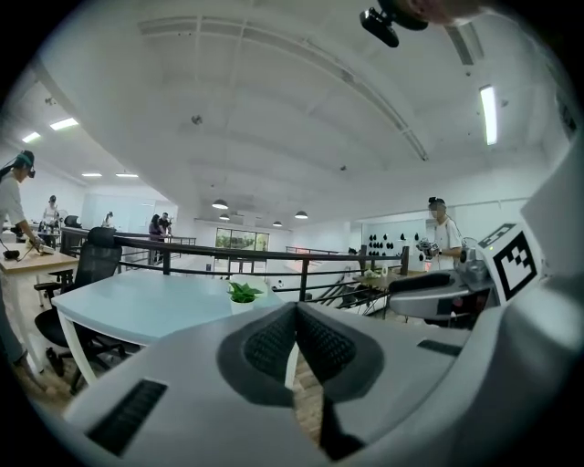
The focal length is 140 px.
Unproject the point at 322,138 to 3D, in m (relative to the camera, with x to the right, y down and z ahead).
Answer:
(0.765, -2.299, 2.850)

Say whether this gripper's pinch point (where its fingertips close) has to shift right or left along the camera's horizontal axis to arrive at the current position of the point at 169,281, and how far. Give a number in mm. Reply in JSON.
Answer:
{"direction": "left", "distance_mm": 900}

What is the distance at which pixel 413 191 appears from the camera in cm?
270.3

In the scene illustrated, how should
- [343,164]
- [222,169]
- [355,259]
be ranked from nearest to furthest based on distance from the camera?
[355,259]
[343,164]
[222,169]

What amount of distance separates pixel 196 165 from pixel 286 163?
3.24 metres

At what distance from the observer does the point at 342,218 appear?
4.87 m

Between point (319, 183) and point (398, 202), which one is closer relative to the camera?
point (398, 202)

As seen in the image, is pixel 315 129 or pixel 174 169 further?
pixel 174 169

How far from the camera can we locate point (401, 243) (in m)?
4.40

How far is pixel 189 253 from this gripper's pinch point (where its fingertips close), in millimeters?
1297

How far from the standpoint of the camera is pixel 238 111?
85.84 inches

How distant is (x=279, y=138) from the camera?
3003mm

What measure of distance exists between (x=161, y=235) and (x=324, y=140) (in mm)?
5579

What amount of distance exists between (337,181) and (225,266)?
7.61 m

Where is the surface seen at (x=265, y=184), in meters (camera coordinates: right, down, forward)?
(-1.048, -2.045, 5.430)

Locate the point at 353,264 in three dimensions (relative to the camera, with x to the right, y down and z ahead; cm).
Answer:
(188.2, 89.5, 384.4)

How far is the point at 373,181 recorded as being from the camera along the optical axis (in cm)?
380.4

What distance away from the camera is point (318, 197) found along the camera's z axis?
6166 millimetres

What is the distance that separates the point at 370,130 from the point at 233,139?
330.5cm

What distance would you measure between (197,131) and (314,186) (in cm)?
435.1

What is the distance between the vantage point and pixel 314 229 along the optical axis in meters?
6.42

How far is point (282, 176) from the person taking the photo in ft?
15.80

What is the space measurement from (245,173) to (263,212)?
2506 mm

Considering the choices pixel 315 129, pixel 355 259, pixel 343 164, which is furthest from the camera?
pixel 343 164

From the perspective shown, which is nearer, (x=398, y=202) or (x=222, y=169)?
(x=398, y=202)

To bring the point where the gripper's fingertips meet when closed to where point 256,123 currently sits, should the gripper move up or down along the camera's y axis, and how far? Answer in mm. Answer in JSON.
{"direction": "up", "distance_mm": 2530}

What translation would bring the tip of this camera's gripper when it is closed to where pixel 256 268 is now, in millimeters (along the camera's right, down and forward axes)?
(-2248, 2247, 8752)
